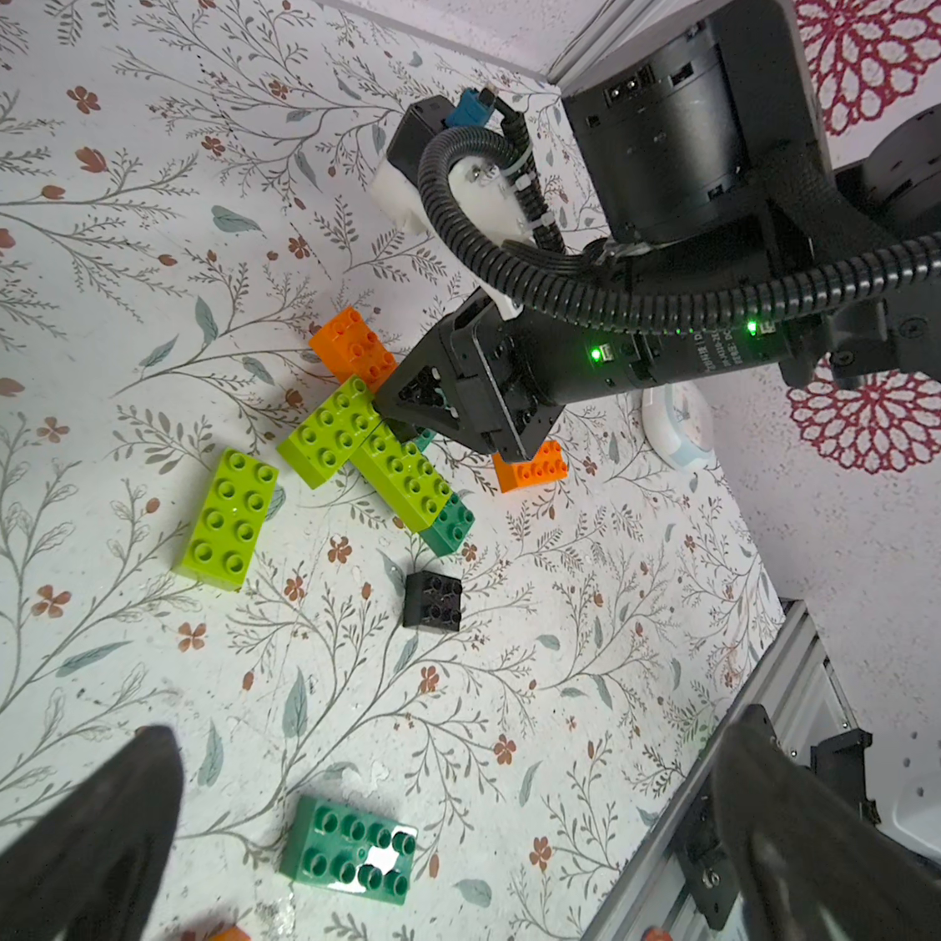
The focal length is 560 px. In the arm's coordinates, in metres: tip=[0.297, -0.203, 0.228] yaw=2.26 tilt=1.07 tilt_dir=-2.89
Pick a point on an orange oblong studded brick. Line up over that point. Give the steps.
Orange oblong studded brick: at (348, 344)
Going straight down, the gripper lands at: (157, 734)
Gap right in the image ≈ 0.059 m
Gap up in the image ≈ 0.205 m
Image right, in the arm's axes = (cos(yaw), sin(yaw)) = (cos(2.26), sin(2.26)) = (-0.636, 0.772)
Image up, in the arm's axes = (-sin(yaw), cos(yaw)) = (-0.772, -0.636)
Move = gap right × image right + gap up × image up = 0.059 × (-0.636, 0.772) + 0.205 × (-0.772, -0.636) = (-0.196, -0.085) m
Goal = tip + move = (0.297, -0.203) + (-0.196, -0.085) = (0.101, -0.288) m
Distance to move = √((-0.196)² + (-0.085)²) = 0.214 m
Lined up before the move (within 0.02 m)? 0.214 ≥ 0.02, so no
